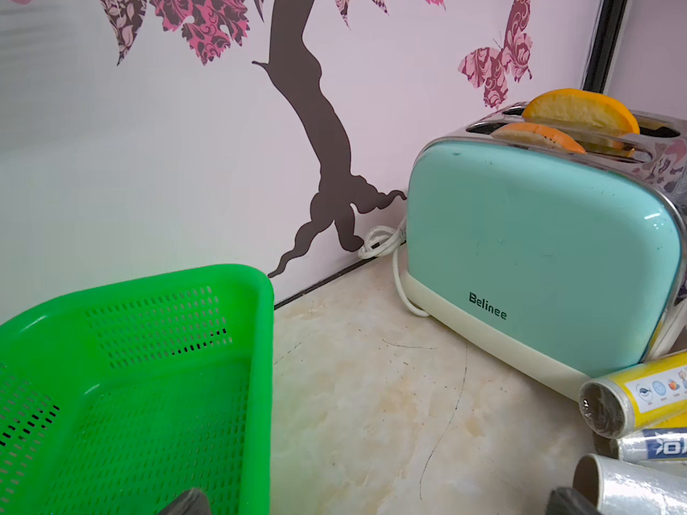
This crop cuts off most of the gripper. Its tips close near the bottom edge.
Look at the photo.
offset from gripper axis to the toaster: Right by 13.8 cm, up by 0.8 cm
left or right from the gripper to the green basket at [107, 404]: Left
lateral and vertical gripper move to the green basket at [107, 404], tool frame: Left by 27.7 cm, down by 16.4 cm
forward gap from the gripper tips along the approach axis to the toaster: 20.6 cm
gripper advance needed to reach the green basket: 22.8 cm
